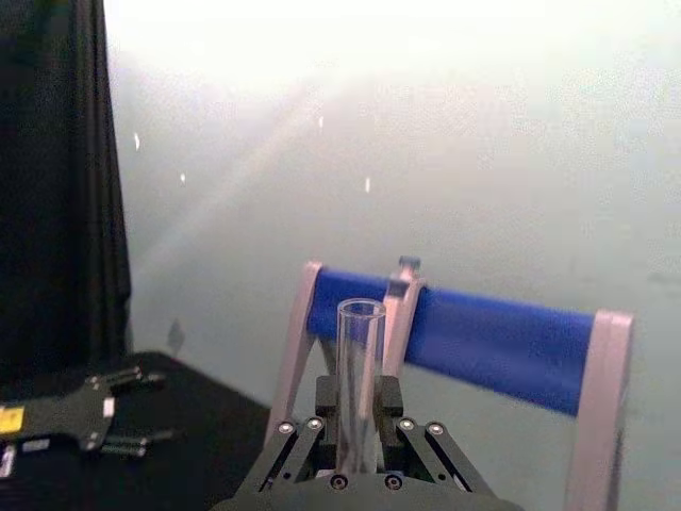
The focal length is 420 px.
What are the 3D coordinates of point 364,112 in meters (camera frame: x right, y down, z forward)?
(0.032, -0.176, 0.514)

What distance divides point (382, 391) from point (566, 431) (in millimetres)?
348

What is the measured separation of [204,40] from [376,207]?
1.497 ft

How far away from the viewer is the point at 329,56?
0.542 m

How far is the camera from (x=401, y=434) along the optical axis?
134mm

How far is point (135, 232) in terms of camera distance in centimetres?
94.9

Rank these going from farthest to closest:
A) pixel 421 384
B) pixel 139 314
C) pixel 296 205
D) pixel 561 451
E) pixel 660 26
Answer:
pixel 139 314 > pixel 296 205 > pixel 421 384 > pixel 561 451 > pixel 660 26

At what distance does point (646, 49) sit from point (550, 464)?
383mm

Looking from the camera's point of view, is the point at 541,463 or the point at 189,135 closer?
the point at 541,463

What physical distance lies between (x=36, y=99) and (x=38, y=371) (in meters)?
0.583

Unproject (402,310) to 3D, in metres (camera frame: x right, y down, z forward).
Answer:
(0.053, 0.045, 0.345)

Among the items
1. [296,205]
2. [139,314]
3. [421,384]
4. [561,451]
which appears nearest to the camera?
[561,451]

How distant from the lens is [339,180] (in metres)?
0.550

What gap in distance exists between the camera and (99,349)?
0.974 metres

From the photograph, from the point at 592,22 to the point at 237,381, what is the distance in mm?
701

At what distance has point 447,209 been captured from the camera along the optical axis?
0.457m

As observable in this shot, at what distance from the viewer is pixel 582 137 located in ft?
1.204

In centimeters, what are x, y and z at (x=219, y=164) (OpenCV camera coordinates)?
(-20.3, -15.7, 71.9)

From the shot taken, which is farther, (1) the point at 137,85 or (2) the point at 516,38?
(1) the point at 137,85

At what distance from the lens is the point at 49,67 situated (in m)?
0.872

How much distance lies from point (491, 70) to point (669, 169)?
0.180m

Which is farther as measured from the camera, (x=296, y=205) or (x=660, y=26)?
(x=296, y=205)

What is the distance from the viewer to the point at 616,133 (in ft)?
1.150
